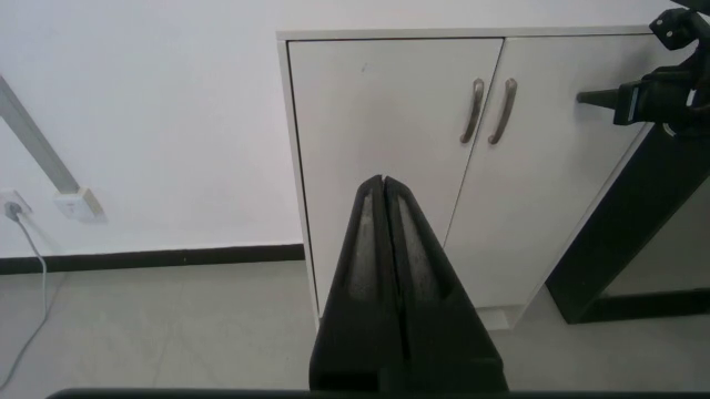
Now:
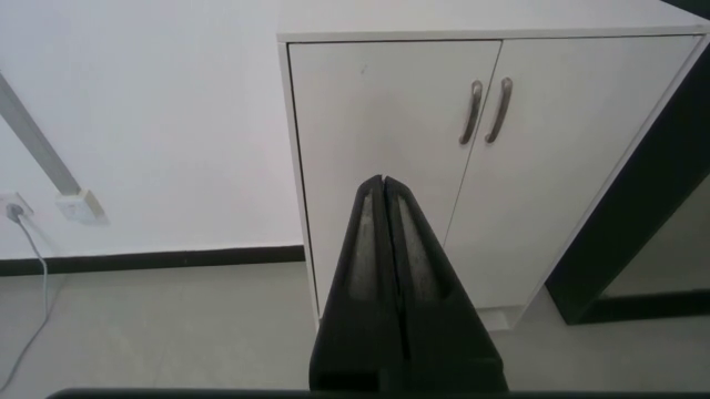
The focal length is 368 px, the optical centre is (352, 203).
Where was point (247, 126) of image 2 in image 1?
[247, 125]
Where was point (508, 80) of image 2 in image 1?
[512, 81]
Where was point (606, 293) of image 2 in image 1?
[606, 292]
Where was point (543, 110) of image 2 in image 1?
[545, 109]
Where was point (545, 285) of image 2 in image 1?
[545, 284]
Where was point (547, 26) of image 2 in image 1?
[550, 24]
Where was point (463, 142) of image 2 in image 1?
[463, 141]
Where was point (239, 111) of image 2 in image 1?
[238, 109]
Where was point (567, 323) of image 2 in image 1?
[567, 322]
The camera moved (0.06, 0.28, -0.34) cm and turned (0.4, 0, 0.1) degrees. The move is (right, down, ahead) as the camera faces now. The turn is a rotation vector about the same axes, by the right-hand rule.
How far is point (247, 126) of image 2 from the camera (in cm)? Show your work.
Same point in image 1: (247, 125)
Lens distortion: small
With the camera's turn undone = (247, 125) rotated by (-0.4, 0, -0.1) degrees = (247, 128)
Disparity in y = 128 - 126 = 2 px, too small to triangulate
Depth ≈ 74.4 cm
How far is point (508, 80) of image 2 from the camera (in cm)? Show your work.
Same point in image 1: (512, 81)
Lens distortion: small
With the camera's turn undone = (512, 81) rotated by (-0.4, 0, -0.1) degrees = (511, 84)
Disparity in y = 84 - 80 = 4 px, too small to triangulate
Depth ≈ 42.4 cm
